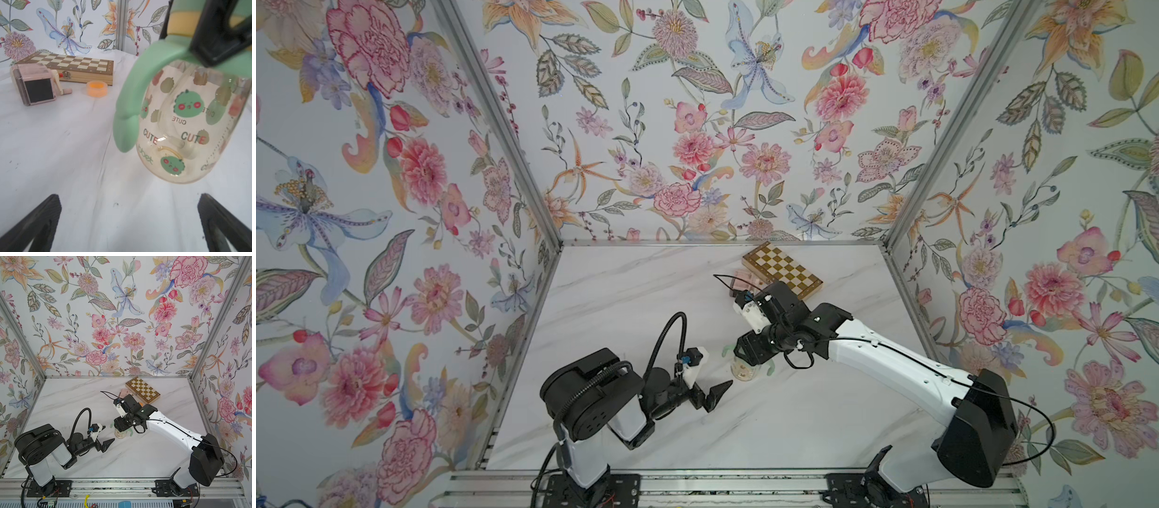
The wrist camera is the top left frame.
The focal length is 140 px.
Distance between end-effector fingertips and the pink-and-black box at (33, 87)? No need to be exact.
0.27 meters.
